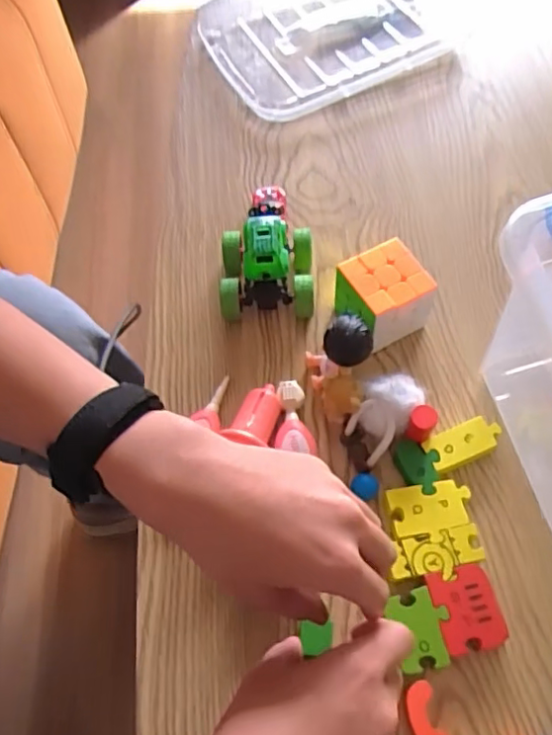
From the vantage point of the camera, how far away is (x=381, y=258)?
45.6 cm

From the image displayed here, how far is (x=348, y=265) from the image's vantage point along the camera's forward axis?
45.5 centimetres

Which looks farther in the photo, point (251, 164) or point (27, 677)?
point (27, 677)

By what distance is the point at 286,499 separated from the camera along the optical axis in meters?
0.293

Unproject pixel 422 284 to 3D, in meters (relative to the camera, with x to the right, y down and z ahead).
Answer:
(0.110, -0.062, 0.441)

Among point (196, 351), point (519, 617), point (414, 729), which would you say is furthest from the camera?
point (196, 351)

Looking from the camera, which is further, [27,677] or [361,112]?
[27,677]

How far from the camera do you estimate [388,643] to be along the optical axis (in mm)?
310

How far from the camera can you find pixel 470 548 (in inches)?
15.43

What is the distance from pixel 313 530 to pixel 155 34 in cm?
139.0

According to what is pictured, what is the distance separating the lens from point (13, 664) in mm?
760

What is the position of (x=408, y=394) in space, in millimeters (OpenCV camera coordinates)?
(94, 19, 420)

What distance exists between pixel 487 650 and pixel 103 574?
1.921 ft

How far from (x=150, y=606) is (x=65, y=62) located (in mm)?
1032

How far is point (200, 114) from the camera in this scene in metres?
0.629

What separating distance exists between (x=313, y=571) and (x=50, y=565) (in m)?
0.643

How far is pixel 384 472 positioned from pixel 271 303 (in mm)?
166

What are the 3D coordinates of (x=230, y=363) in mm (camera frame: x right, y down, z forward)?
(-38, -4, 489)

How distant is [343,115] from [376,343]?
283 millimetres

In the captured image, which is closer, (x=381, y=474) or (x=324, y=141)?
(x=381, y=474)

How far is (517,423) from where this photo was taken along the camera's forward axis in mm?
435

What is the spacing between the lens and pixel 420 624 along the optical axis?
1.216 feet

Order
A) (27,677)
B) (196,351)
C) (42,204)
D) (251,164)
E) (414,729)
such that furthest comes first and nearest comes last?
(42,204) > (27,677) > (251,164) > (196,351) > (414,729)
